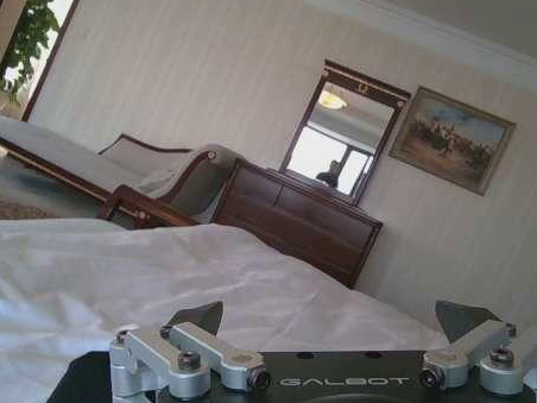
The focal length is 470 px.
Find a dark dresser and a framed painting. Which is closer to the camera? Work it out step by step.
Dark dresser: pixel (315, 227), depth: about 327.9 cm
Framed painting: pixel (449, 138), depth: about 360.8 cm
Comparison: 327.9 < 360.8
Closer to the camera: dark dresser
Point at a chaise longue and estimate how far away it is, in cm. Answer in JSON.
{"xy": [114, 167], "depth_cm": 366.2}
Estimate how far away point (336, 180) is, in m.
3.724
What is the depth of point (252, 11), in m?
3.863
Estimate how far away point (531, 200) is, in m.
3.521
